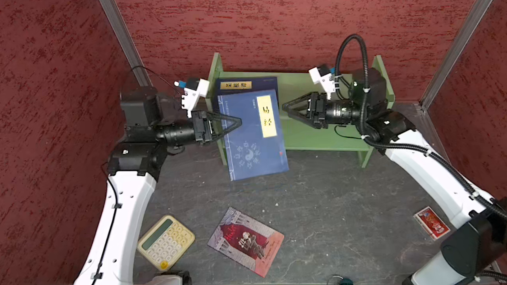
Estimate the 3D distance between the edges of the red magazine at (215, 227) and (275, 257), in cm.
20.2
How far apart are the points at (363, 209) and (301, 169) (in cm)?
24.9
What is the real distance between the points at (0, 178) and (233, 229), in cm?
56.2
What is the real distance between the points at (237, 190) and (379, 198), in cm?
47.9
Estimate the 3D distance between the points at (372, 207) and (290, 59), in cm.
61.2
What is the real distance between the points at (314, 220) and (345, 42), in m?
0.560
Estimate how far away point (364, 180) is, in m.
1.000
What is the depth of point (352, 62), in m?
1.105
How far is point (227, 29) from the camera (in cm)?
99.7
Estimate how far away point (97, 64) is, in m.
0.889
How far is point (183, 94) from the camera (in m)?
0.602
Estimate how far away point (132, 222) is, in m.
0.439
